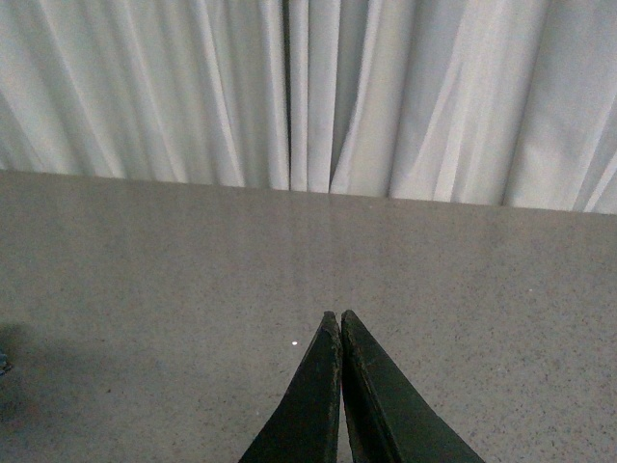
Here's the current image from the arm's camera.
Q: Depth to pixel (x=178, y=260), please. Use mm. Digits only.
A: 518
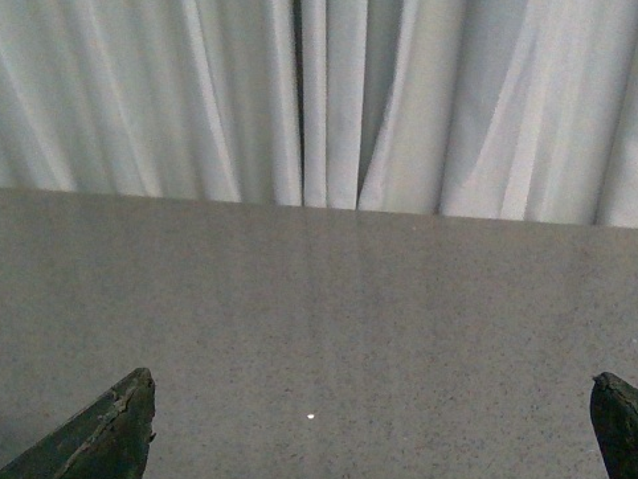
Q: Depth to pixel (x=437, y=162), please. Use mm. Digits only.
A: 637
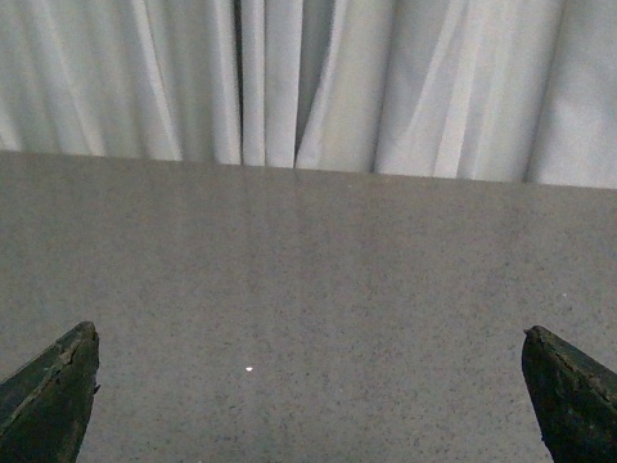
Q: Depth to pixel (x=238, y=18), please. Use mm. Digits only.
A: 581
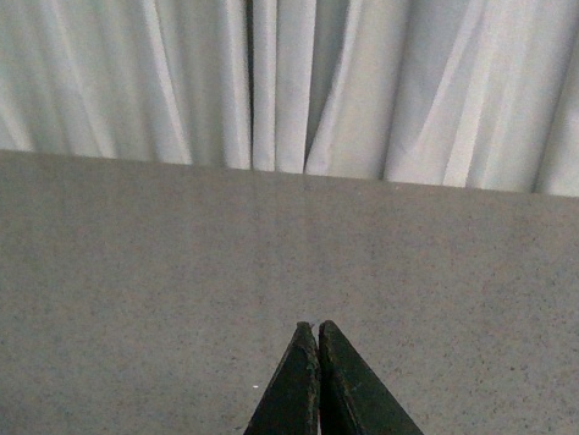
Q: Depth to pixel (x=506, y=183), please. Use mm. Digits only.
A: 614
